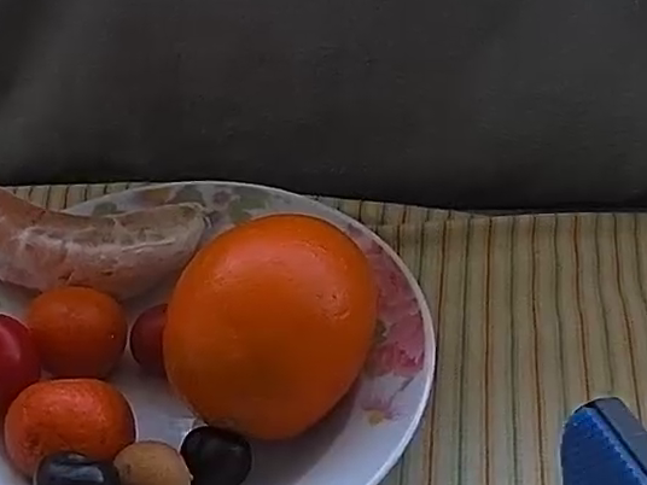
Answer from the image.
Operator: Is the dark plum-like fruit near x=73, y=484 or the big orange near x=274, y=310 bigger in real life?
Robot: big orange
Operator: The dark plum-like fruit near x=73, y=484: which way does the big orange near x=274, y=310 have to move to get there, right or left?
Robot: left
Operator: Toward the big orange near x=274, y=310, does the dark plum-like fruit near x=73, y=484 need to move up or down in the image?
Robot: up
